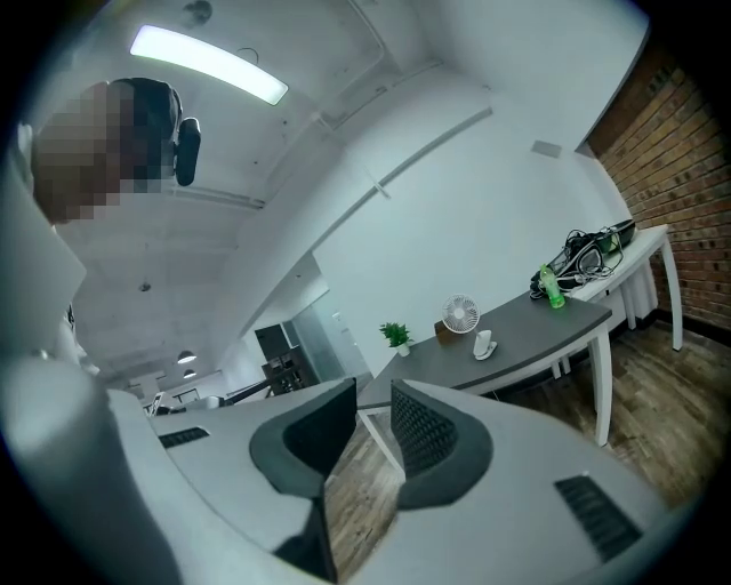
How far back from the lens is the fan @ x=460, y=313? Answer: 0.61 metres
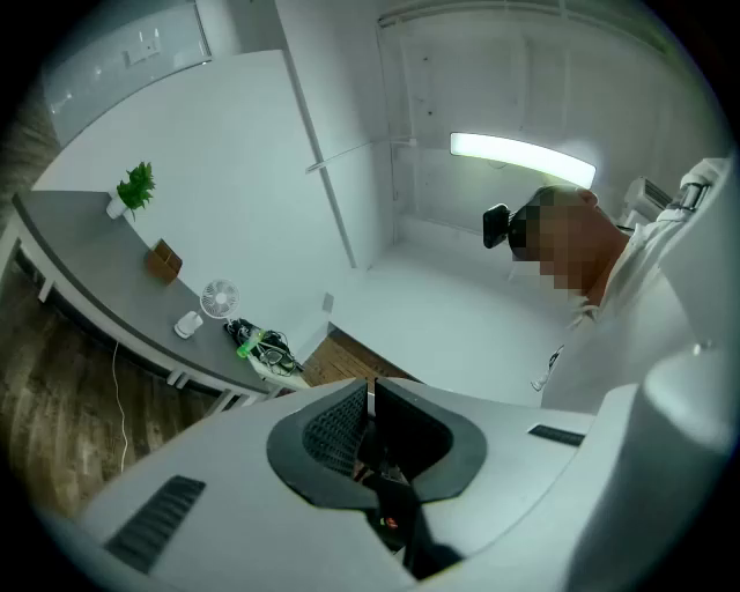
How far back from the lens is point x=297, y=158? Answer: 1.12 metres
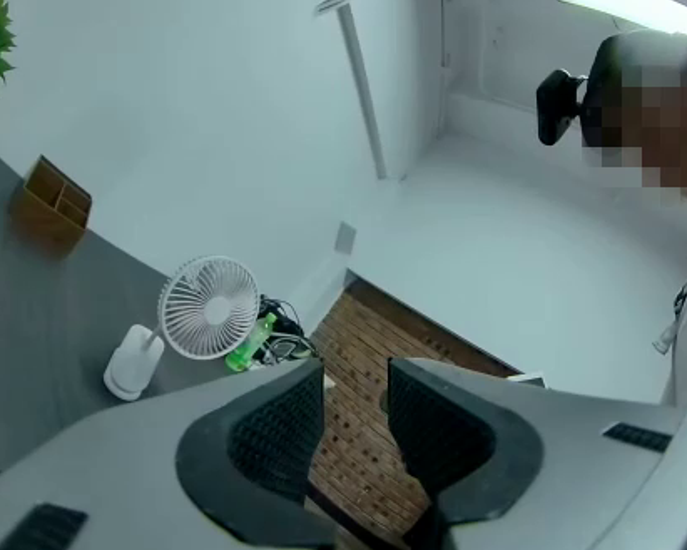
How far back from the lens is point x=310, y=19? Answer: 0.76 metres
